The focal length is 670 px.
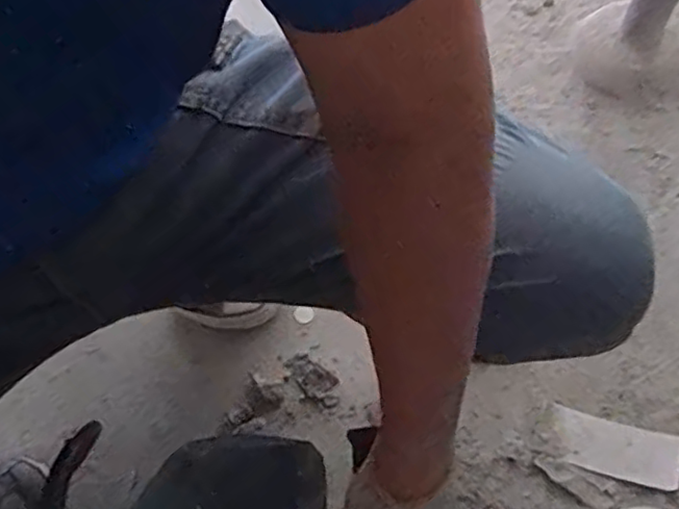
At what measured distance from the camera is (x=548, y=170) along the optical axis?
419 millimetres

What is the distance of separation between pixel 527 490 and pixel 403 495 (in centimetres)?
30.2

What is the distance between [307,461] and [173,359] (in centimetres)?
33.7

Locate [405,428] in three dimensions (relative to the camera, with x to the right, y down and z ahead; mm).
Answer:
(40, 106, 395)

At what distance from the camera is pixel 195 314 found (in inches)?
28.52

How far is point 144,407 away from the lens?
0.70 metres

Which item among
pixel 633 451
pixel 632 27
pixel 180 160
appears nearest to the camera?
pixel 180 160

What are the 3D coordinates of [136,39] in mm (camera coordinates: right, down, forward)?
(-107, -113, 361)

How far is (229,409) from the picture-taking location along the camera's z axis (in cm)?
69.4

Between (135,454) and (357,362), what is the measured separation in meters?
0.25

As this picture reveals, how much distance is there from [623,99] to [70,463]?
0.77 metres

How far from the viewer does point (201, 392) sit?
2.306 feet

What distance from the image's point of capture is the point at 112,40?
358mm

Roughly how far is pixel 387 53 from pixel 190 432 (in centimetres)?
52.3

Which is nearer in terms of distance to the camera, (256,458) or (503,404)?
(256,458)

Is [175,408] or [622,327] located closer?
[622,327]

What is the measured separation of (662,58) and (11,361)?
0.79m

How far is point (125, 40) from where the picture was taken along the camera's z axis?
36.0cm

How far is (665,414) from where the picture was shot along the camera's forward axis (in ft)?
2.18

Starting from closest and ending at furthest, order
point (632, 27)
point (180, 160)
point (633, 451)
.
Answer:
point (180, 160), point (633, 451), point (632, 27)

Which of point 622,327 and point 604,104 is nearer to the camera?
point 622,327

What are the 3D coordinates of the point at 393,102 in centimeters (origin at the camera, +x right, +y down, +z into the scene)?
(2.3, -6.4, 28.8)

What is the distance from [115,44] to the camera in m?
0.36
